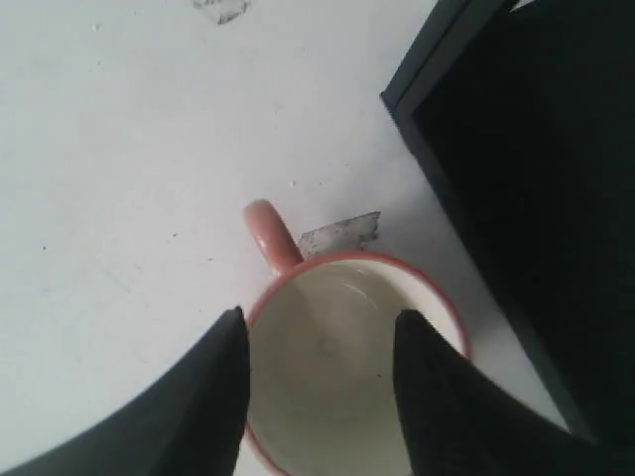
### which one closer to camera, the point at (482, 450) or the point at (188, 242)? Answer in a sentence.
I'd say the point at (482, 450).

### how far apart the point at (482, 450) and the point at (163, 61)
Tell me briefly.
approx 27.2 cm

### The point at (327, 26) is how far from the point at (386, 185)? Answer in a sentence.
The distance is about 10.4 cm.

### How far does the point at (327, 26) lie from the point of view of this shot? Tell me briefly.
Estimated at 29.5 cm.

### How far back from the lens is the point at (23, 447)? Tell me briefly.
23.9 cm, roughly.

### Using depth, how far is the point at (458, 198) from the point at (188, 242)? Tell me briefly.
Roughly 14.5 cm in a straight line.

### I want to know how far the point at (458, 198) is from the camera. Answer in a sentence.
It's 25.0 cm away.

